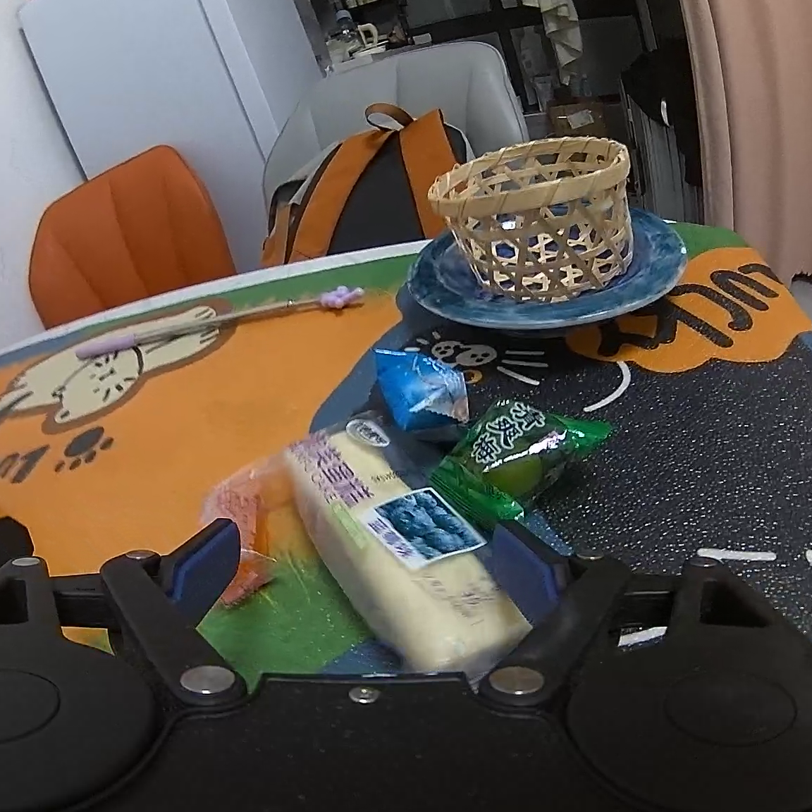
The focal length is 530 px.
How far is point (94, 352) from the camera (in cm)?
46.2
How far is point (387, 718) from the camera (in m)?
0.052
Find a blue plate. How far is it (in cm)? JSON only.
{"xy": [445, 285], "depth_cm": 28.5}
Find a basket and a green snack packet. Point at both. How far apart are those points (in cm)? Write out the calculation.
Basket: at (538, 218), depth ≈ 22.0 cm
Green snack packet: at (519, 447), depth ≈ 17.0 cm
Difference across the image ≈ 10.2 cm
Depth difference = 22.0 − 17.0 = 5.0 cm
Total distance = √(difference across the image² + depth difference²) = √(10.2² + 5.0²) = 11.4 cm
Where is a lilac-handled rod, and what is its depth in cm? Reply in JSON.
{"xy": [339, 297], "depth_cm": 36.2}
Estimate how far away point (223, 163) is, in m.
1.020
